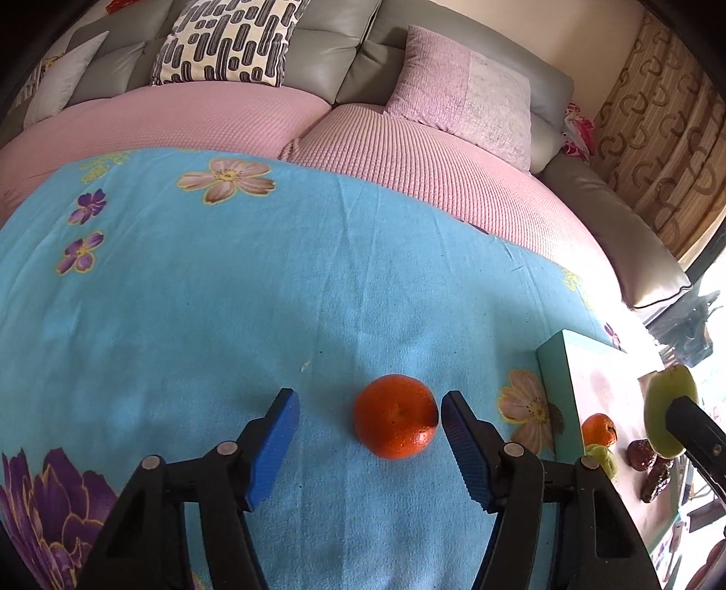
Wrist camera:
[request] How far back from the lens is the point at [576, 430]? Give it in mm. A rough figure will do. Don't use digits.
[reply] one hundred thirty-four millimetres
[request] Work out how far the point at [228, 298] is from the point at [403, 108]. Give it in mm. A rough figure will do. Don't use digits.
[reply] five hundred ninety-seven millimetres
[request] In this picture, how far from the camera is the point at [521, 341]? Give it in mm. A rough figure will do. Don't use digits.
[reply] two hundred three millimetres
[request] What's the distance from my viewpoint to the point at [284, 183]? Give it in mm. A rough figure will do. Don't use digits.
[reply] two hundred sixteen millimetres
